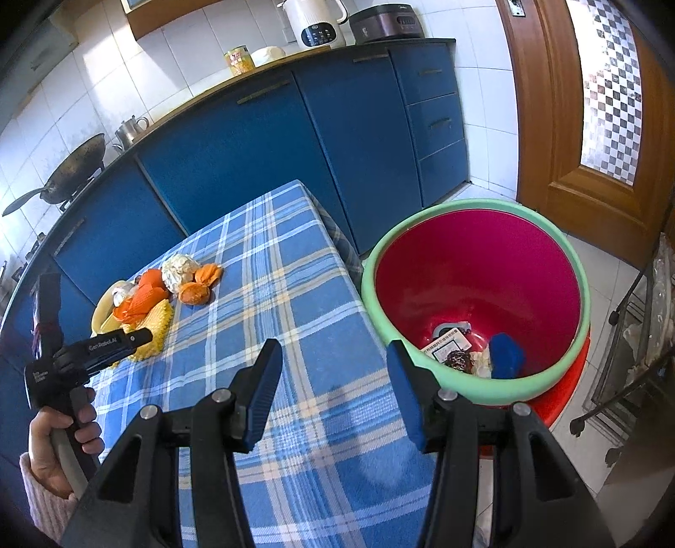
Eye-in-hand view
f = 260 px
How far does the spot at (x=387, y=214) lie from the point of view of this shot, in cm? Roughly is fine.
Somewhere near 99 centimeters.
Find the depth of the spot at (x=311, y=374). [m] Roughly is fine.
It's 0.18 meters away.
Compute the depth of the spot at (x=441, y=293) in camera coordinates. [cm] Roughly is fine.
About 39 centimeters.
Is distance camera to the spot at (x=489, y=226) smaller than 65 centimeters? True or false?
true
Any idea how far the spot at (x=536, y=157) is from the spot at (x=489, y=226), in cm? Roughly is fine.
Around 80 centimeters, point to point.
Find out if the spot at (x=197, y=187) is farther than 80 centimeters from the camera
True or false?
false
